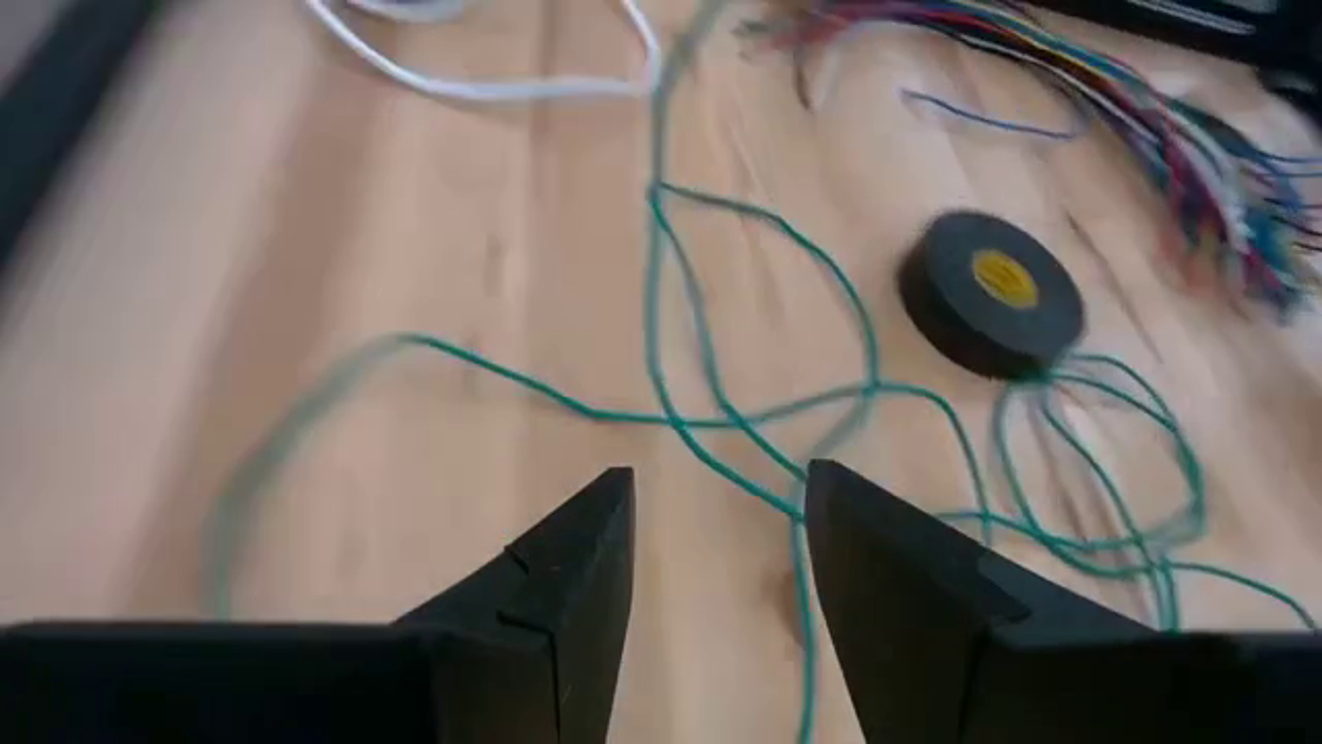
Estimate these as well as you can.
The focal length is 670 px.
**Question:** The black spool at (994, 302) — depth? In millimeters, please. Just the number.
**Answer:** 266

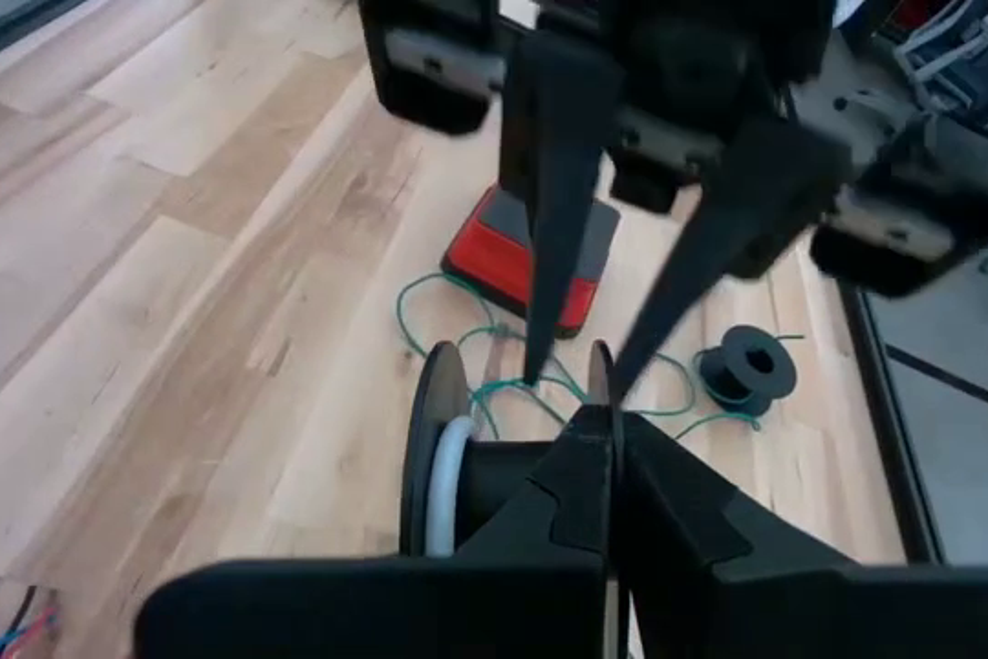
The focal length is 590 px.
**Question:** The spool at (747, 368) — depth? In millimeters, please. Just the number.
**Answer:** 453

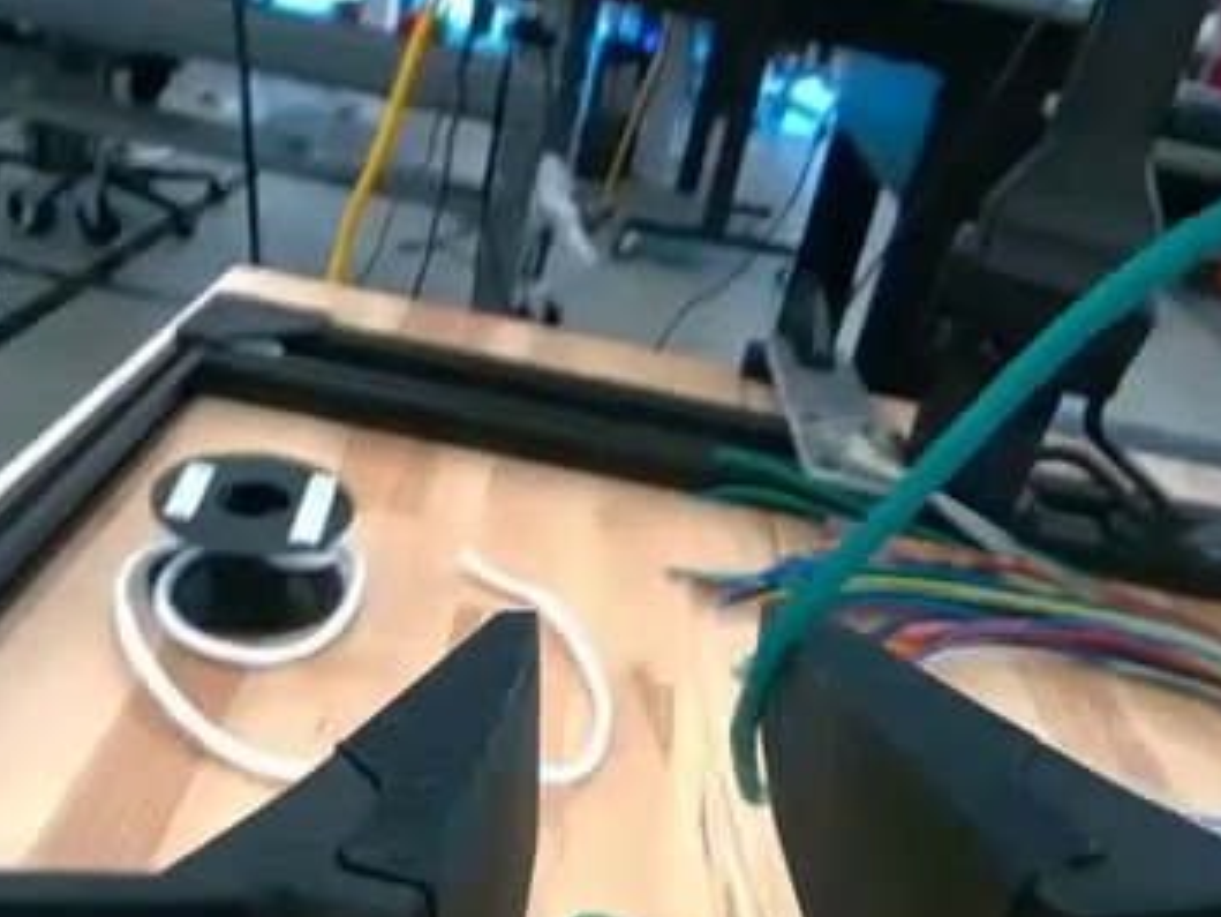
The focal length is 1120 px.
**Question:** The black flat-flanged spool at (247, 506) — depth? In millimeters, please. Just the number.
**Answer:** 382

